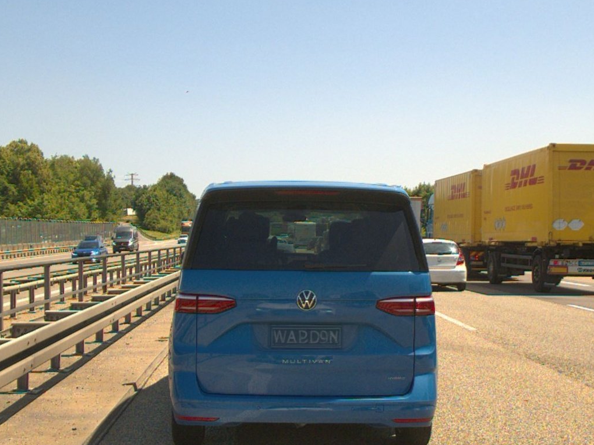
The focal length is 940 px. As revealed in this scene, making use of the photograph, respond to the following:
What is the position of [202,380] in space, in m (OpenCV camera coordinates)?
(-0.62, 0.99, 6.13)

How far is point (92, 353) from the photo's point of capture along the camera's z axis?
11.1 meters

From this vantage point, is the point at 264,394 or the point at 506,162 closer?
the point at 264,394

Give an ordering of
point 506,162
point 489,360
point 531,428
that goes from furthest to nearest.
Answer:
1. point 506,162
2. point 489,360
3. point 531,428

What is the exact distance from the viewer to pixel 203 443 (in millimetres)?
6002

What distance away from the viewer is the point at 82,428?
7026 millimetres

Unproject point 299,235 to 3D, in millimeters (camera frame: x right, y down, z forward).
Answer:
(17, 85, 6191)

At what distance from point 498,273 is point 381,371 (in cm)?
2673

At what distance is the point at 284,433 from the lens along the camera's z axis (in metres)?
6.11

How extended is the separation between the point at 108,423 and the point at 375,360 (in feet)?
7.94

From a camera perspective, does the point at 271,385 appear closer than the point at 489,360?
Yes

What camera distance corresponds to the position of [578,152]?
2648 centimetres

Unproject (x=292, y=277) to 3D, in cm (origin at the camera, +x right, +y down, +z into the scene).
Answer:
(-3, 34, 611)

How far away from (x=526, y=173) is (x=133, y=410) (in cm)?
2228

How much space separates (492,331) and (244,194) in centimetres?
1008

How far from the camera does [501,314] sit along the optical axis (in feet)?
61.7

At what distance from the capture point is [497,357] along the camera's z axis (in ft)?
39.5

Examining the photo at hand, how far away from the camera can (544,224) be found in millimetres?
26743

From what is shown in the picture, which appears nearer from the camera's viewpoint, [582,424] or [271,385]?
[271,385]

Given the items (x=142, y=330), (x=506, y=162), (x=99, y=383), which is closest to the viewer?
(x=99, y=383)

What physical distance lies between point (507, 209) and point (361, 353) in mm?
25281

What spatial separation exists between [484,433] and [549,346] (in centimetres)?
631

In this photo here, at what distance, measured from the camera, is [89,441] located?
6556 mm
